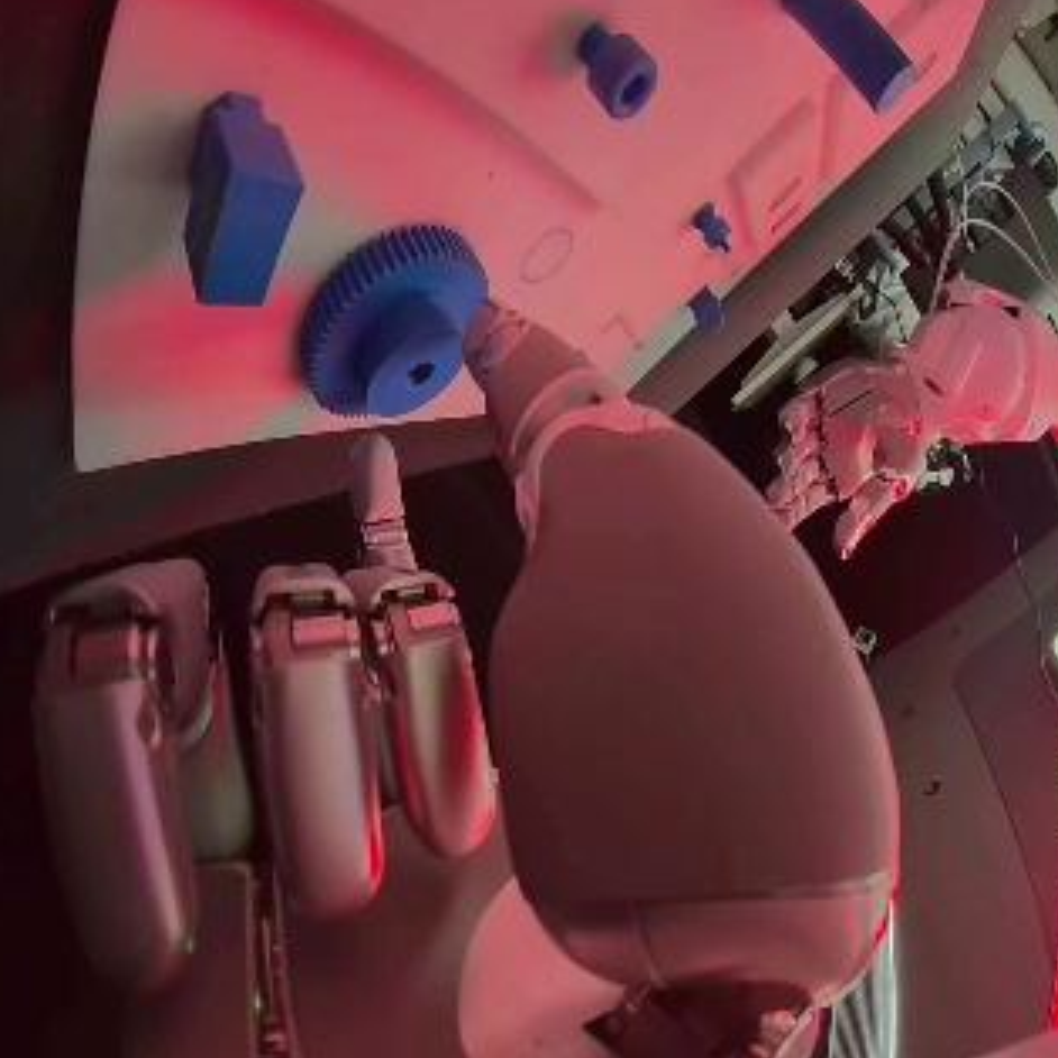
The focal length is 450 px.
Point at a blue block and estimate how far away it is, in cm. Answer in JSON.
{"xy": [244, 170], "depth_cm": 5.2}
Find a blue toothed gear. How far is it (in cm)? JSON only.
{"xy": [382, 335], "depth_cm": 11.7}
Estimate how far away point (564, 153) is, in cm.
10.4
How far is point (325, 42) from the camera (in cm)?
6.1
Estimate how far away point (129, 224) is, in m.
0.06
